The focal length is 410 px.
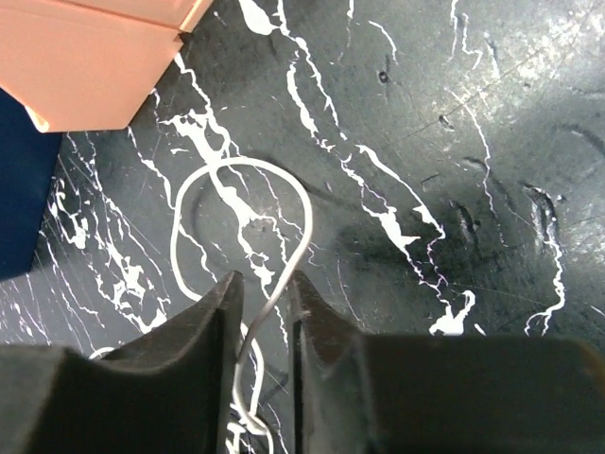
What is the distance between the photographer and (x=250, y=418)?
0.212 m

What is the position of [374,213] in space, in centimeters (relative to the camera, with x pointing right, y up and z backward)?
(2.6, 0.5, -15.3)

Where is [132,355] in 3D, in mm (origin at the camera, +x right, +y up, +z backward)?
(-30, -23, -71)

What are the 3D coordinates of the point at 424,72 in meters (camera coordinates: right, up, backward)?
(0.039, 0.050, -0.133)

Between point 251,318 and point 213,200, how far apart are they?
0.195 feet

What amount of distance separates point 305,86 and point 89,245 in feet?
0.589

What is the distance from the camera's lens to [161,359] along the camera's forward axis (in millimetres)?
66

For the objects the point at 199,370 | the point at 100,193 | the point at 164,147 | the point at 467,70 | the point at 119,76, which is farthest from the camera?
the point at 100,193

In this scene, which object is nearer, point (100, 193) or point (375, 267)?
point (375, 267)

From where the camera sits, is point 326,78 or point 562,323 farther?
point 326,78

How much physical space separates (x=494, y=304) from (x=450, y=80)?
7.4cm

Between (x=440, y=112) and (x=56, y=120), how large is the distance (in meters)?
0.157

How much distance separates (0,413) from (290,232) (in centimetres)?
14.6

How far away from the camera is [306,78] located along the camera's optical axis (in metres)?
0.154

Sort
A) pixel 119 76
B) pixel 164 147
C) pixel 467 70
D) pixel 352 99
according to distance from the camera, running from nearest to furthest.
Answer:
1. pixel 467 70
2. pixel 352 99
3. pixel 119 76
4. pixel 164 147

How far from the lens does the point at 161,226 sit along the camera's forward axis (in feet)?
0.702

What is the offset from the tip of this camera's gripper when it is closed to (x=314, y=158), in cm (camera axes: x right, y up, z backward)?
(1.9, 4.6, -1.2)

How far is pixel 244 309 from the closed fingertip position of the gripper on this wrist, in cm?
5.4

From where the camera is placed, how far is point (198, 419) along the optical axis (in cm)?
6.6

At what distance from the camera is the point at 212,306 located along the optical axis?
4.01 inches

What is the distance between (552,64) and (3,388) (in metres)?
0.139

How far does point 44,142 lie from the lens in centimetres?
23.5

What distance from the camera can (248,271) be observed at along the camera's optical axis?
0.191 meters

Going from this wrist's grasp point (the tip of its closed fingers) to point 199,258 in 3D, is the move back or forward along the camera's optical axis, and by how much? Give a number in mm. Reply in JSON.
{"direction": "forward", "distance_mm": 56}

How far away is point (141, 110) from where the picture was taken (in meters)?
0.202

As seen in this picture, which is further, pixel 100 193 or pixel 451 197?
pixel 100 193

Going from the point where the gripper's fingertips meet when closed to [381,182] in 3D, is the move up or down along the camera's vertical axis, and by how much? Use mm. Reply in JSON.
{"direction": "up", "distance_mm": 35}
